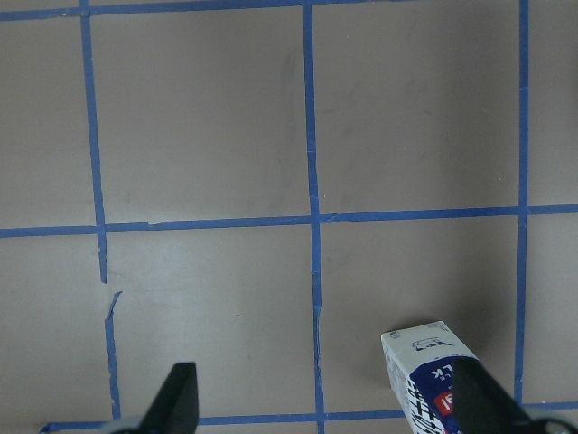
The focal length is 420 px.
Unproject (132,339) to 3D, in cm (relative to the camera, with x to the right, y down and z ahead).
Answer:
(-18.7, 14.4, 49.5)

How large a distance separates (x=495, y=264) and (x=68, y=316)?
501 millimetres

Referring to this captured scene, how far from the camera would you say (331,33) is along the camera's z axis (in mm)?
456

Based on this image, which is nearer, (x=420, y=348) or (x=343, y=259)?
(x=420, y=348)

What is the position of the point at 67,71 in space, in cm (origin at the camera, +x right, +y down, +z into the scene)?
(-24.6, -16.0, 46.1)

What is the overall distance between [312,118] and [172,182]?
0.17m

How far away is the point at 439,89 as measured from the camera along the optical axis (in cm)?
46.3

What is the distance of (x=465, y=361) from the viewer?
13.8 cm

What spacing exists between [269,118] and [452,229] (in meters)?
0.24

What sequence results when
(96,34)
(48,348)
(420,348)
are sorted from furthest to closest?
(48,348)
(96,34)
(420,348)

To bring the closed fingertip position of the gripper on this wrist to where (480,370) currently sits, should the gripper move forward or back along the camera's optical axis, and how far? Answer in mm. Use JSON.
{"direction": "back", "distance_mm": 29}

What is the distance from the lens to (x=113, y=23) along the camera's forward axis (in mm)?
455

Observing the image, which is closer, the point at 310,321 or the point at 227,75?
the point at 227,75

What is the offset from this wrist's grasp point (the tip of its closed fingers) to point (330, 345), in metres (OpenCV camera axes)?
(0.036, 0.094, 0.336)

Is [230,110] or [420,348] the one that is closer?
[420,348]

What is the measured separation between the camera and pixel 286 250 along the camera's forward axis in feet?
1.59

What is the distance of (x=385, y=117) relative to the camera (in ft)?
1.53

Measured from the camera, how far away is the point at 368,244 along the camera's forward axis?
48.3 cm

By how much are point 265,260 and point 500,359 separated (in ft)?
1.00

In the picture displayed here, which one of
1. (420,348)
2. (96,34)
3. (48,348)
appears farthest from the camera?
(48,348)

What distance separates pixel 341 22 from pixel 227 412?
0.47 metres

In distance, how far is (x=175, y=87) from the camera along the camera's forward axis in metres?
0.46

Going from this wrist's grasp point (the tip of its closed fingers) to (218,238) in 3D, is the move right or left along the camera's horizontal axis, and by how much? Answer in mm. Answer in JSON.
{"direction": "left", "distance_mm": 95}

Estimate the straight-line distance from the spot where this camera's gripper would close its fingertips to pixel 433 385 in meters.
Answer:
0.24

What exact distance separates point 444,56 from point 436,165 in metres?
0.12

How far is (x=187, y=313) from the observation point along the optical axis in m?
0.49

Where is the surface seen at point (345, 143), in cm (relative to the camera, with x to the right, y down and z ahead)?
(6.1, -8.2, 47.0)
